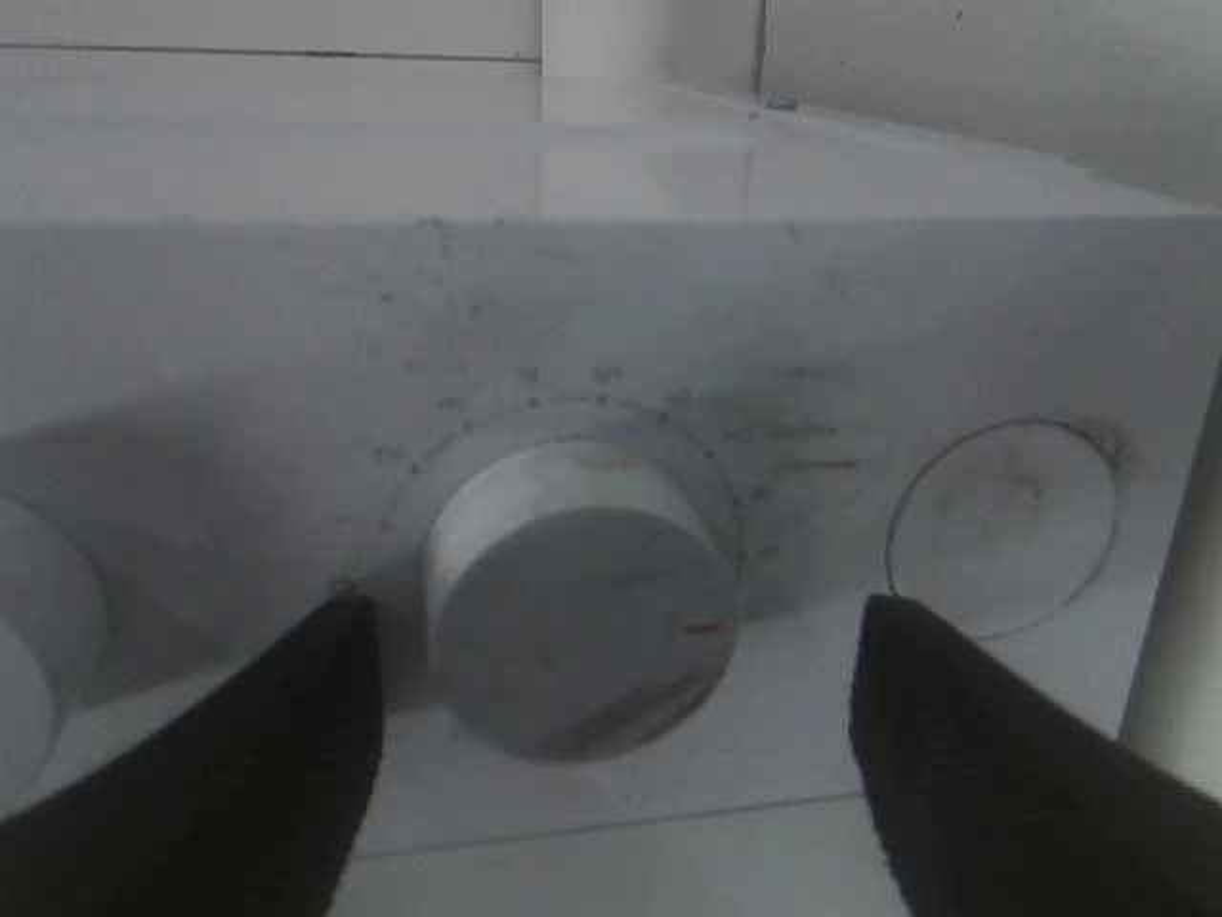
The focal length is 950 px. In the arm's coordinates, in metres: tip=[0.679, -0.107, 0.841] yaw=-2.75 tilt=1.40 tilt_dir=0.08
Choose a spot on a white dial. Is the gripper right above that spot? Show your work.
White dial: at (579, 597)
Where the gripper would land: (613, 672)
Gap right in the image ≈ 0.009 m (as if seen from straight overhead; perspective puts the point's pixel left of the landing spot)
Gap up in the image ≈ 0.012 m
Image right, in the arm's axes = (cos(yaw), sin(yaw)) = (cos(-2.75), sin(-2.75)) = (-0.924, -0.382)
Image up, in the arm's axes = (-sin(yaw), cos(yaw)) = (0.382, -0.924)
Move = gap right * image right + gap up * image up = 0.009 * (-0.924, -0.382) + 0.012 * (0.382, -0.924) = (-0.004, -0.015) m
Target = tip + move = (0.679, -0.107) + (-0.004, -0.015) = (0.675, -0.122) m
Distance to move = sqrt((-0.004)^2 + (-0.015)^2) = 0.016 m
Lined up (within 0.02 m)? 0.016 < 0.02, so yes
